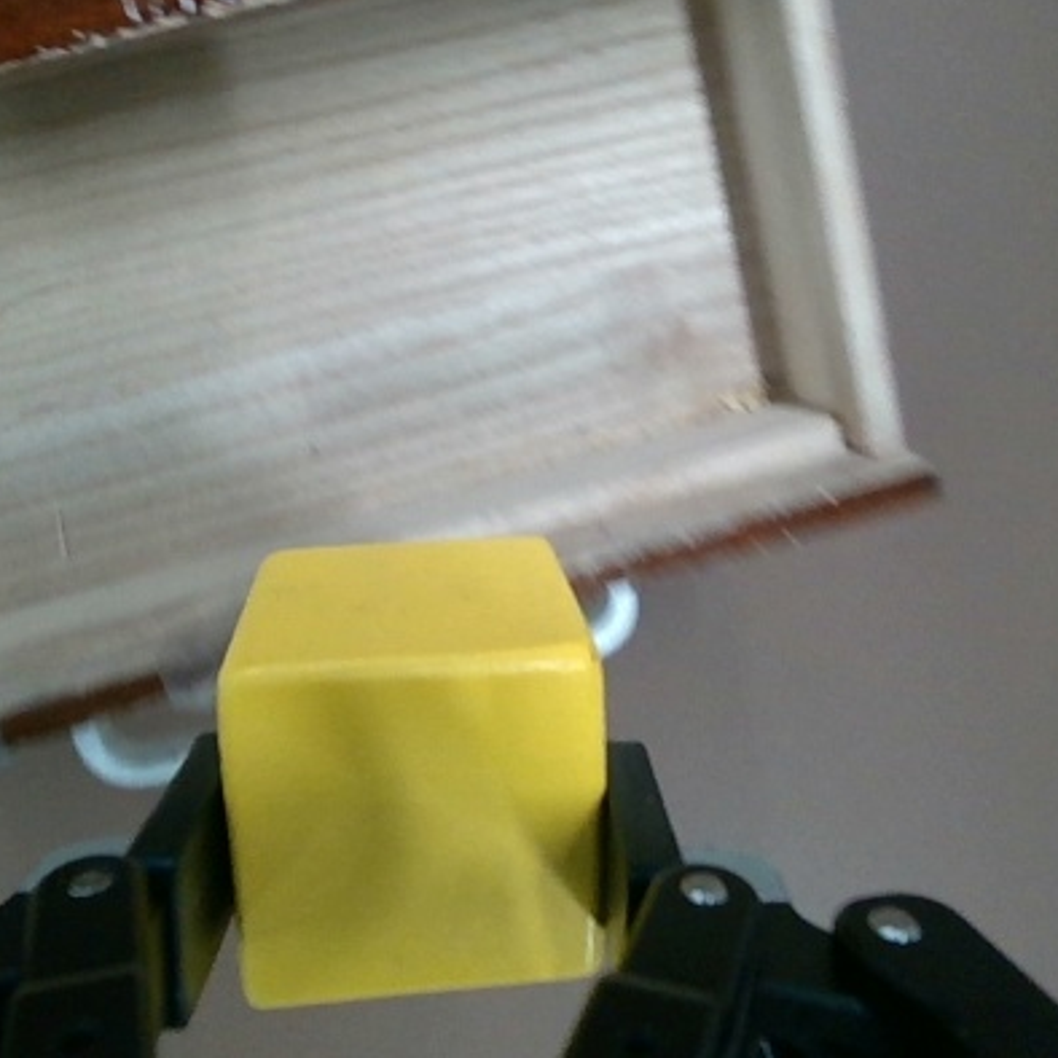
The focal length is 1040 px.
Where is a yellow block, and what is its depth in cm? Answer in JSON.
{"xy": [412, 694], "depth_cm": 13.8}
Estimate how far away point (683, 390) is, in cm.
33.9
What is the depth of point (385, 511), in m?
0.33
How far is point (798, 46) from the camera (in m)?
0.28
